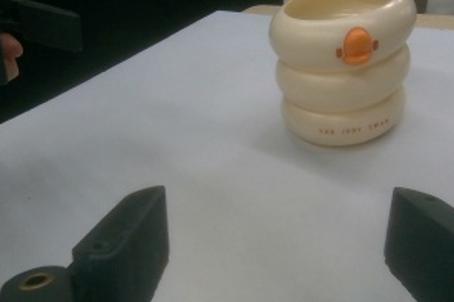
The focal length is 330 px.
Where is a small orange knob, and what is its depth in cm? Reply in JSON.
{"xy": [356, 45], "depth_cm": 20.8}
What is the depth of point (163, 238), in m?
0.096
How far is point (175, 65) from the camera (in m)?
0.467
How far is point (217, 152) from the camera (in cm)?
30.6
